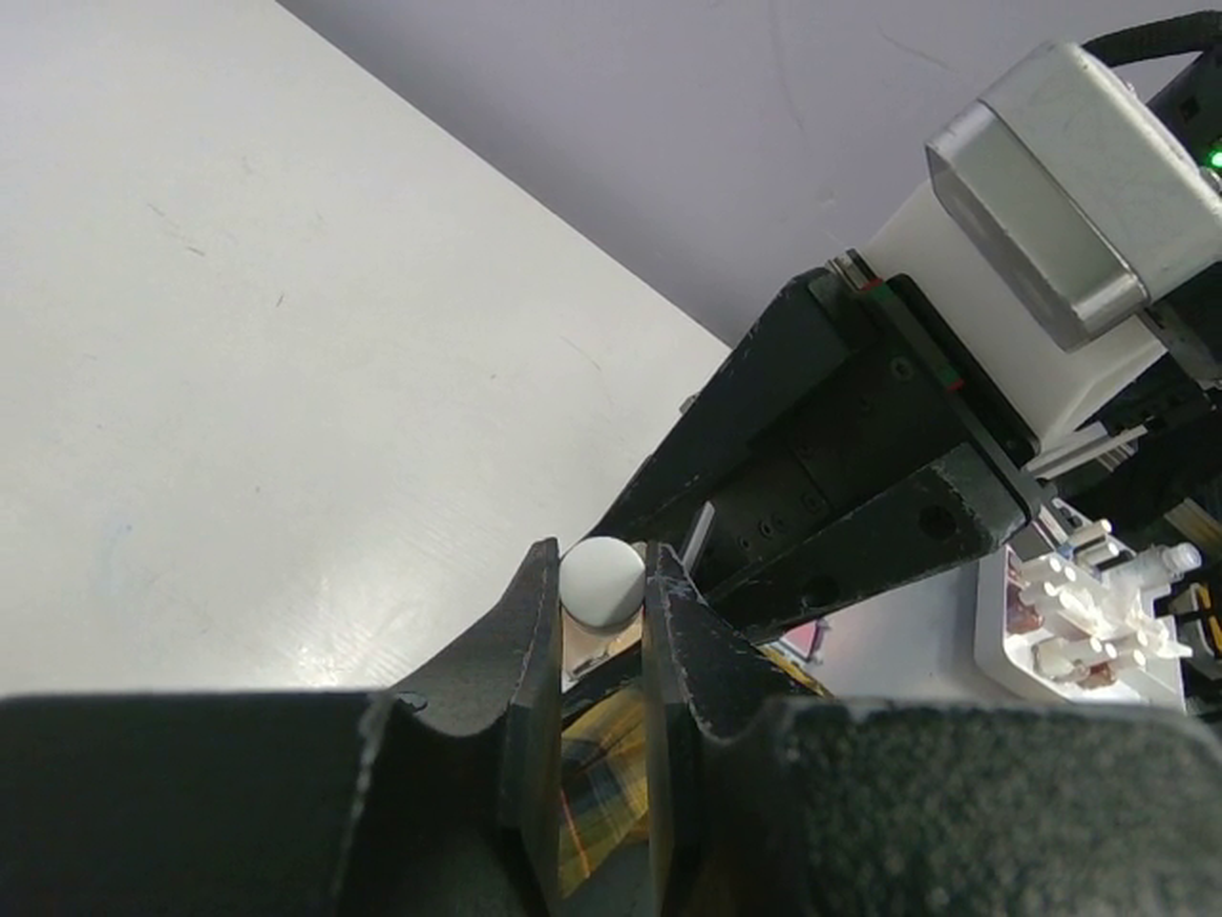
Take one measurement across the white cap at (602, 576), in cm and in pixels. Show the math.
Physical size ≈ 1.6 cm
Edges: (602, 537), (602, 629)
Size in the image = 629 - 537 = 92 px
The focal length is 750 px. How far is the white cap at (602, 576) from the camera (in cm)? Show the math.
Depth = focal length · physical size / size in the image = 750 · 1.6 / 92 = 13.0 cm
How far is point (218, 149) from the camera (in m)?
0.60
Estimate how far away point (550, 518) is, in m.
0.59
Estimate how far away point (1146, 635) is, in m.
0.76
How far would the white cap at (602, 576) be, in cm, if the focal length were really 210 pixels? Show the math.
Depth = focal length · physical size / size in the image = 210 · 1.6 / 92 = 3.7 cm
